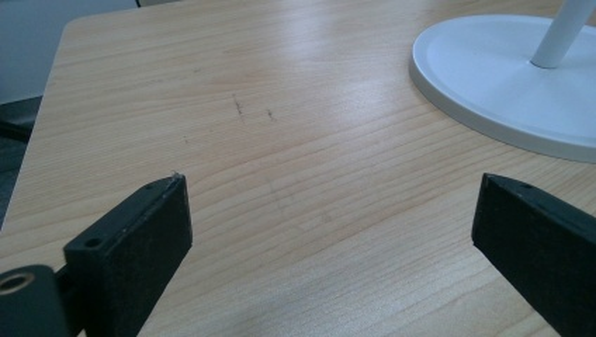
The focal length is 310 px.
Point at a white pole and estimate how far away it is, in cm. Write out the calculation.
Location: (568, 27)
Opposite edges: (552, 24), (574, 38)
Span in the image = sqrt((574 - 552)^2 + (38 - 24)^2) = 26 px
True span: about 1.9 cm
Depth = focal length * true span / span in the image = 310 * 1.9 / 26 = 22.7 cm
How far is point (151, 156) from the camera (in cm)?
20.0
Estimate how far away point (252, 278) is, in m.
0.14
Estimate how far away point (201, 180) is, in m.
0.18
